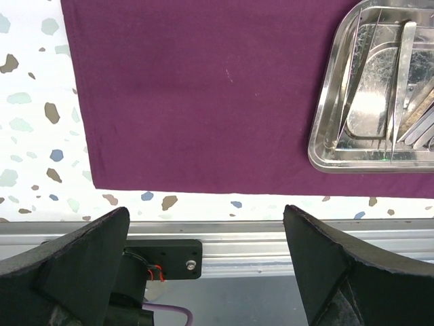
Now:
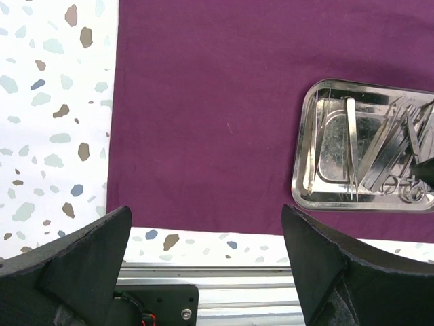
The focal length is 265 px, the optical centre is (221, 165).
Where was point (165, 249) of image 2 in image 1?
[163, 209]
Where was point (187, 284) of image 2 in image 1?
[190, 239]
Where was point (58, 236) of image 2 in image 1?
[51, 200]
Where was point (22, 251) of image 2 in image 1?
[20, 213]
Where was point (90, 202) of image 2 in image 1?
[74, 167]
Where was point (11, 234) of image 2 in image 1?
[3, 198]
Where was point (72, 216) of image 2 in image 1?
[60, 181]
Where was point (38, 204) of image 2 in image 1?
[20, 170]
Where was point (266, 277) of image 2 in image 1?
[274, 232]
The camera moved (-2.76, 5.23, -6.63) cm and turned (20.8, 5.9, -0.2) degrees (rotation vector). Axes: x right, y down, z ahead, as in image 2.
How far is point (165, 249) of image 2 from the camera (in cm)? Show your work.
Match in image 1: (163, 209)
Lens distortion: small
Corrected for the turn = (163, 209) rotated by (-20.8, -5.9, 0.2) degrees = (122, 323)
Shift in y = 323 − 249 = 74 px
Pixels from centre = 323 − 165 = 158 px
Depth = (focal length × move down − pixels from centre × move ahead) ÷ shift = (265 × 5.23 − 158 × (-6.63)) ÷ 74 = (1385.95 − (-1047.54)) ÷ 74 = 2433.49 ÷ 74 = 32.9 cm
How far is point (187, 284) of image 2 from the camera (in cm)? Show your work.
Match in image 1: (190, 239)
Lens distortion: small
Corrected for the turn = (190, 239) rotated by (-20.8, -5.9, 0.2) degrees = (152, 363)
Shift in y = 363 − 284 = 79 px
Pixels from centre = 363 − 165 = 198 px
Depth = (focal length × move down − pixels from centre × move ahead) ÷ shift = (265 × 5.23 − 198 × (-6.63)) ÷ 79 = (1385.95 − (-1312.74)) ÷ 79 = 2698.69 ÷ 79 = 34.2 cm
